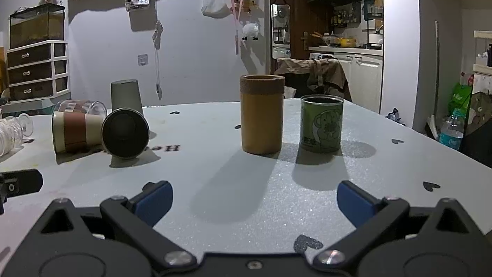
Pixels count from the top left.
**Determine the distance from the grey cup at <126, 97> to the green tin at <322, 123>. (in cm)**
39 cm

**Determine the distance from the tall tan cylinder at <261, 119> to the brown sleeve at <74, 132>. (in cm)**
34 cm

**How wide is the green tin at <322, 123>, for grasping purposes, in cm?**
7 cm

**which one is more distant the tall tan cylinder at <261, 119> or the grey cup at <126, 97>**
the grey cup

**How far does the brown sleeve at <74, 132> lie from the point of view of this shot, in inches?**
15 in

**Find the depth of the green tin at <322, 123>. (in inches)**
16 in

